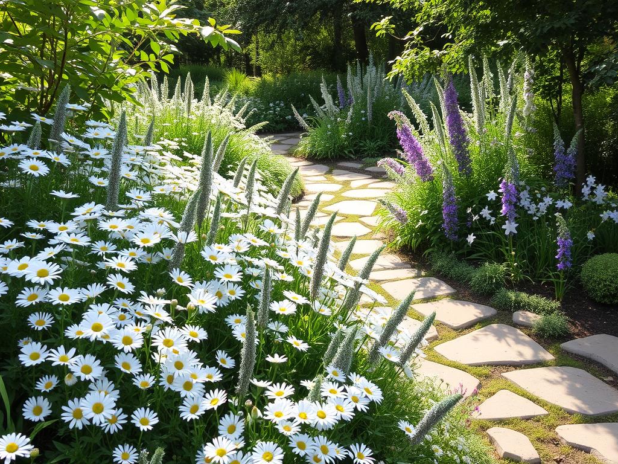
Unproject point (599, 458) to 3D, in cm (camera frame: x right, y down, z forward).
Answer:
(122, 96, 227)

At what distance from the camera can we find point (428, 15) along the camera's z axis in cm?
586

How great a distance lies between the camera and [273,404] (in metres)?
1.42

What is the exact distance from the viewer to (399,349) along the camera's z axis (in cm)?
219

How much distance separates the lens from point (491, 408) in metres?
2.63

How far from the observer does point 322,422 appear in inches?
53.5

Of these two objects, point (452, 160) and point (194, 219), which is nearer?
point (194, 219)

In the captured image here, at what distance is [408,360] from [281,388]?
473 millimetres

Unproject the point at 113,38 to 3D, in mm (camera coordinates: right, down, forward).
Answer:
(-1068, -1061, 3091)

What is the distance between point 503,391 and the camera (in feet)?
9.12

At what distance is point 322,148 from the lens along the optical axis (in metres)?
8.50

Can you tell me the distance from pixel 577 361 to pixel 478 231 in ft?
5.18

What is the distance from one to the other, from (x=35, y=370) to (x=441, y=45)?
13333mm

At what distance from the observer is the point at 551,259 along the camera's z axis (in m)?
3.96

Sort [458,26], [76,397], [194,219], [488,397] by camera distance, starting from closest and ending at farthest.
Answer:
1. [76,397]
2. [194,219]
3. [488,397]
4. [458,26]

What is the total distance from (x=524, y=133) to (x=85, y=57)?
366 centimetres

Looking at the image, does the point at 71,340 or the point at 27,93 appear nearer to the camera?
the point at 71,340

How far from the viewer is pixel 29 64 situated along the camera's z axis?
288cm

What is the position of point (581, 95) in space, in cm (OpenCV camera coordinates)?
(243, -122, 482)

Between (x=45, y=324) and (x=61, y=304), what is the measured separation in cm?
14

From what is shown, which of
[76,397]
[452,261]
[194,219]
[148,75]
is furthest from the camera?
[452,261]

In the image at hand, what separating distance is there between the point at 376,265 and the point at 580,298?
61.0 inches
